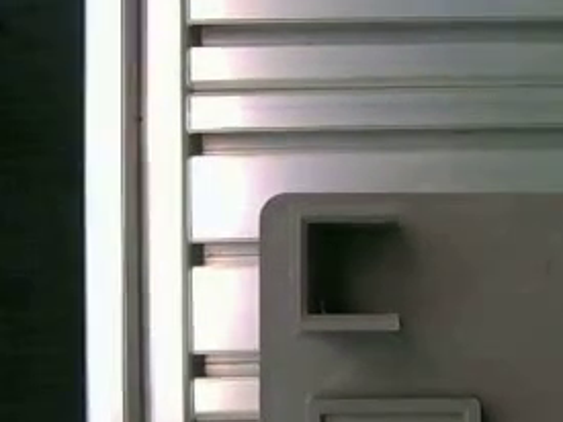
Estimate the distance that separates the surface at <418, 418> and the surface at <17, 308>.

100.9 centimeters

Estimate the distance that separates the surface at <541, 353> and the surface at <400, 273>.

5.7 centimeters

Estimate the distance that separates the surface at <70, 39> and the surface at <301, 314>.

106.0 centimeters

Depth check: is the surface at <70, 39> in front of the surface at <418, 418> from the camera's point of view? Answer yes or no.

No

